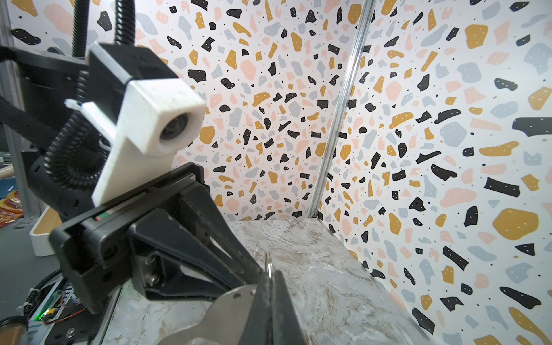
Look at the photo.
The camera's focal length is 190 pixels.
Q: what is distance of the spot at pixel (344, 306) to the camera
A: 243 millimetres
B: 524 millimetres
C: 357 millimetres
A: B
Q: What's the z-distance of the spot at pixel (111, 228) from the camera?
A: 455 millimetres
B: 947 millimetres
C: 105 millimetres
D: 218 millimetres
A: C
Q: How far does the camera sit from the spot at pixel (360, 184)?
A: 1332 millimetres
B: 755 millimetres
A: B
